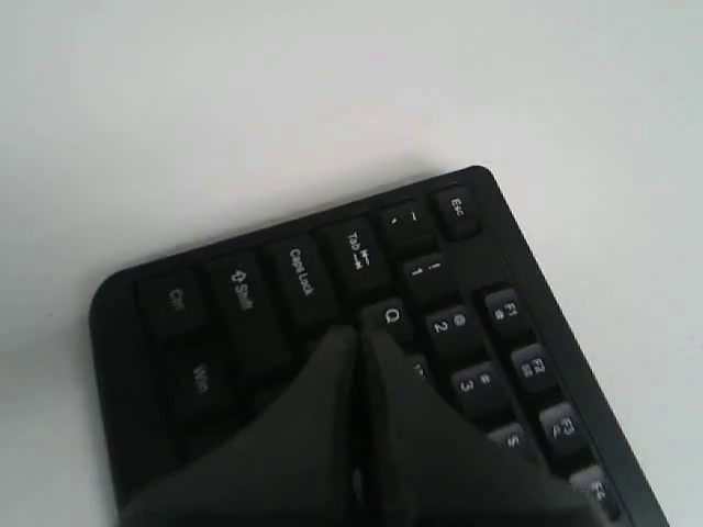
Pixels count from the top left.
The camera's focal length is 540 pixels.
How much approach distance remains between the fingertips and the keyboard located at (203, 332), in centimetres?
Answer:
4.0 cm
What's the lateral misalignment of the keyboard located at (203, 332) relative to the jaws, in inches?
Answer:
left 1.7 in
